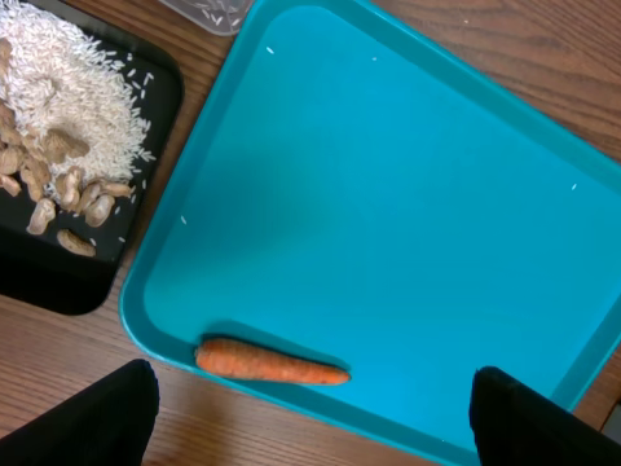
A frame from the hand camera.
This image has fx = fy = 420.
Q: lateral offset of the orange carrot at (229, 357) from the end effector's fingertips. 7 cm to the left
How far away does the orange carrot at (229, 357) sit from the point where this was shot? about 32 cm
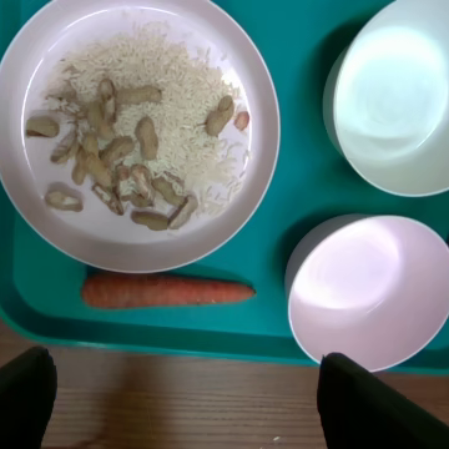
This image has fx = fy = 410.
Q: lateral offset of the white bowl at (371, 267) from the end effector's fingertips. 14 cm to the right
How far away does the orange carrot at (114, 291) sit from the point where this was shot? about 28 cm
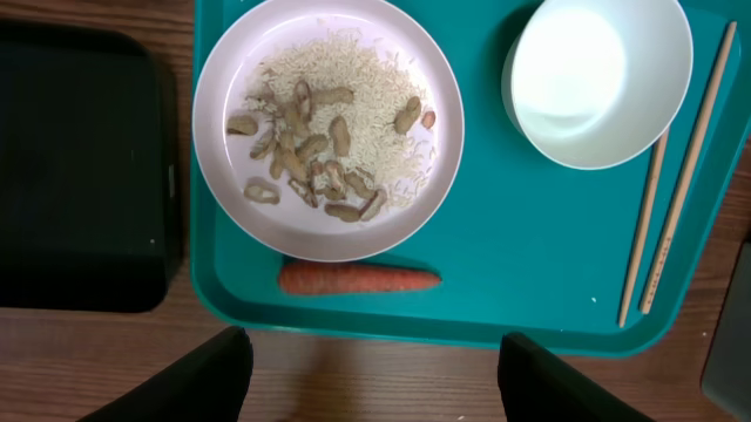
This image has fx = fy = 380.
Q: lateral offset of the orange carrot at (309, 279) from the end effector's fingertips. 5 cm to the left
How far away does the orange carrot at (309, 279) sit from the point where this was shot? about 29 cm
